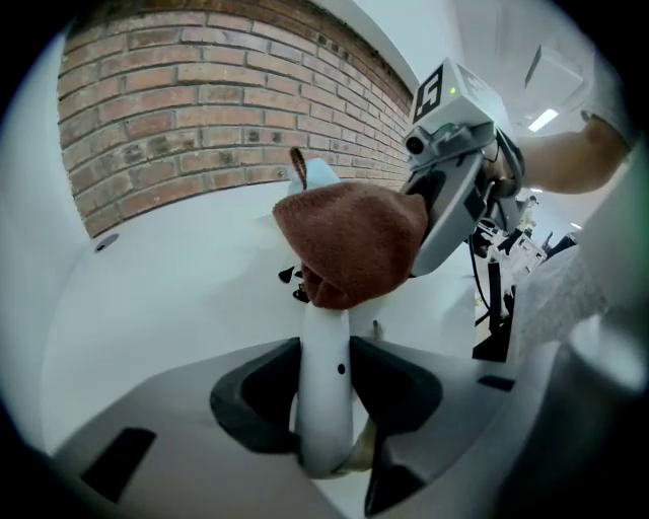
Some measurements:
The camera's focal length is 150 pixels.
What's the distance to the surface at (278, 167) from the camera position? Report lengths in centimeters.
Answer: 47.5 centimetres
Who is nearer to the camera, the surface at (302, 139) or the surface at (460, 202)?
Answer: the surface at (460, 202)
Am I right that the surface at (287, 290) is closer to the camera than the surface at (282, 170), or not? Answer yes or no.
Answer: yes
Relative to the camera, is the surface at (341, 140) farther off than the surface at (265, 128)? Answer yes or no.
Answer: yes
